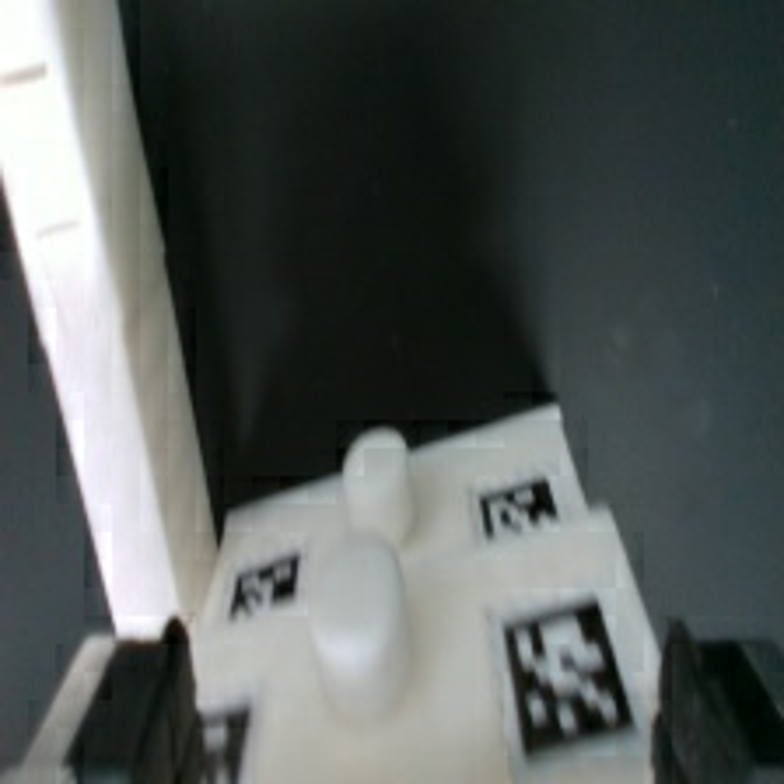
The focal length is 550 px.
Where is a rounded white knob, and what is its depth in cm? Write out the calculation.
Location: (358, 607)
Opposite edges: (313, 628), (407, 628)
Size in pixels = 407 − 313 = 94 px
Physical size ≈ 2.0 cm
Depth = focal length × physical size / size in pixels = 550 × 2.0 / 94 = 11.7 cm
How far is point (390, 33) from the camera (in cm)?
15.0
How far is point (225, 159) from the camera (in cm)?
15.7
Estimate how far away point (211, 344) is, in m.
0.17
